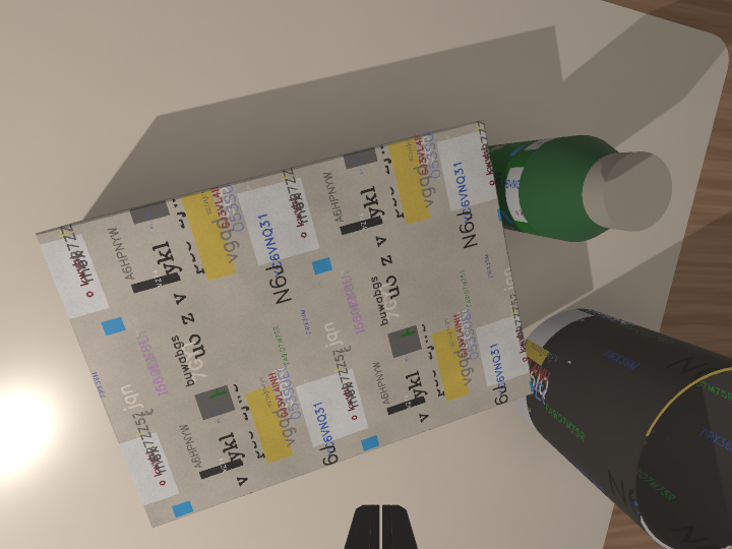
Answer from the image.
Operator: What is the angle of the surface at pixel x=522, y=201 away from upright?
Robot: Around 0 degrees
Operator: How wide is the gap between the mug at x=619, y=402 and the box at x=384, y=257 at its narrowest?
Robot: Around 2.3 centimeters
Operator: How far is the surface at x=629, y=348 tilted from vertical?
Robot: Around 1 degree
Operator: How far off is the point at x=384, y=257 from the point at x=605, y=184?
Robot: Around 9.5 centimeters
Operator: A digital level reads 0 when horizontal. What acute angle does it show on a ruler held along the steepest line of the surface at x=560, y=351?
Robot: Around 89 degrees
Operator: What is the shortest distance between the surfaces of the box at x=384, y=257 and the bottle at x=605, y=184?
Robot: Around 0.6 centimeters
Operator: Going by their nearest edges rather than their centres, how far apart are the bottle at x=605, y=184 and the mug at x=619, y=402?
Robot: Around 6.8 centimeters
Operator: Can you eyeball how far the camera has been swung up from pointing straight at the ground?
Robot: Around 17 degrees
